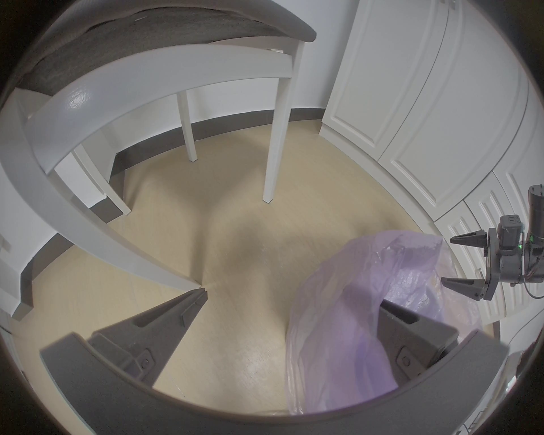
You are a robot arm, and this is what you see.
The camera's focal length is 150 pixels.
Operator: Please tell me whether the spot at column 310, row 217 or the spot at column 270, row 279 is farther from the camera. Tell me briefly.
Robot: Probably the spot at column 310, row 217.
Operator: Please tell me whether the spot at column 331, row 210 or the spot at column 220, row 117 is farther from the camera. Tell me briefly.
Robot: Probably the spot at column 220, row 117.
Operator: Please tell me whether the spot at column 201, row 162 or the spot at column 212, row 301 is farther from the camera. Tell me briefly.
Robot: Probably the spot at column 201, row 162.
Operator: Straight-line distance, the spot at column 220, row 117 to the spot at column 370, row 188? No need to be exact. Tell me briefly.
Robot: About 799 millimeters, straight-line.
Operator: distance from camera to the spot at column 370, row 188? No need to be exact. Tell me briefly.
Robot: 610 millimeters.
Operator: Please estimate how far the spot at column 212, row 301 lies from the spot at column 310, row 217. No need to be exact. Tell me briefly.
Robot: Roughly 368 millimeters in a straight line.
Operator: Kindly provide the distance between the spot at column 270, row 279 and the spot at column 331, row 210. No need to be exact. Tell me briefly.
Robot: They're about 317 millimeters apart.
